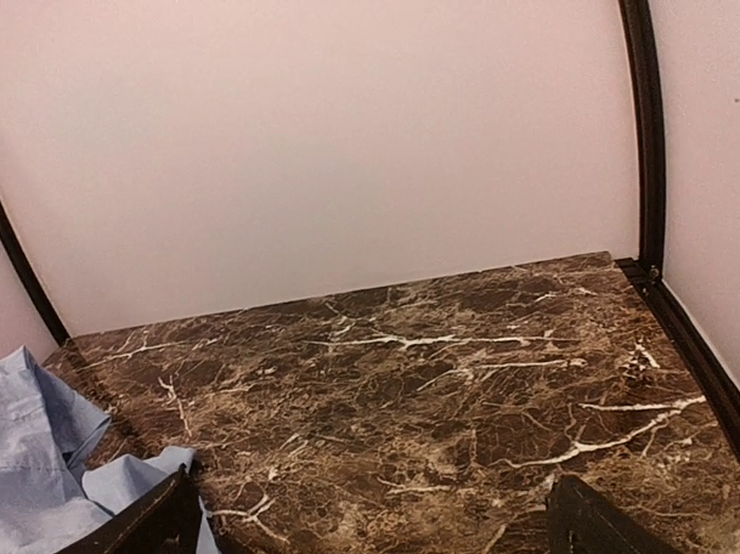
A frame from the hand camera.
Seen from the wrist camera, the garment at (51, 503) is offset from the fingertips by 11.5 inches to the left.
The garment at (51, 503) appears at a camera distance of 10.4 inches.
